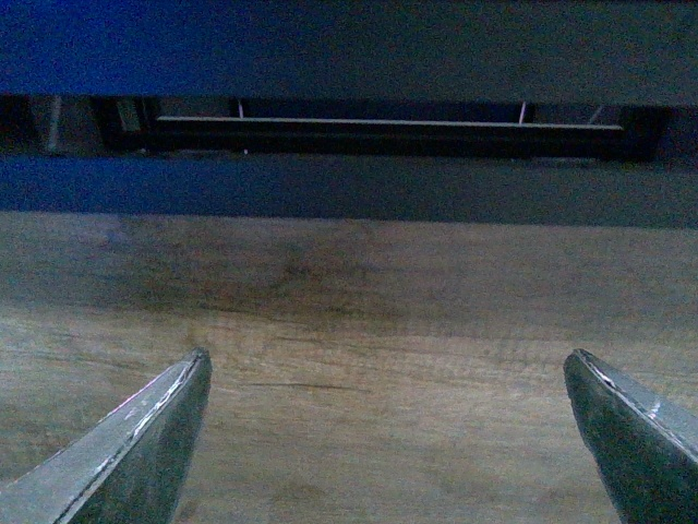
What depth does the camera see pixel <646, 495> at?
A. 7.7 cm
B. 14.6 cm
A
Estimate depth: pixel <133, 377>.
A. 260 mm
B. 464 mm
A
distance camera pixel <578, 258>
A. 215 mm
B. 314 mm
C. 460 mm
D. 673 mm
A
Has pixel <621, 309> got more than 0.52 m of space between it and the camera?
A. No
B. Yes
A
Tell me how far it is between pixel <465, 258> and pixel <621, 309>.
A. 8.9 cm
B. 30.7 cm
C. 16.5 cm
A
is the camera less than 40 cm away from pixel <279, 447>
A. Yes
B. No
A
